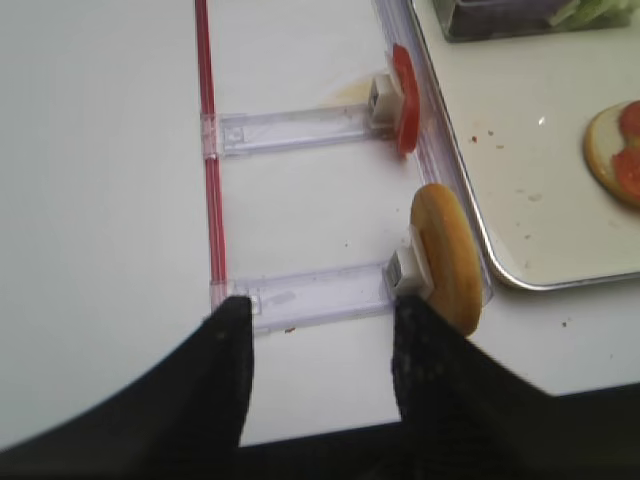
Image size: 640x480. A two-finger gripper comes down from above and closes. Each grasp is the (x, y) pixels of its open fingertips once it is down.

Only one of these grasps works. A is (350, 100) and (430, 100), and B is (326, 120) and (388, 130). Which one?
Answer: A

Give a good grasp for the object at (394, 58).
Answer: [[359, 106], [423, 103]]

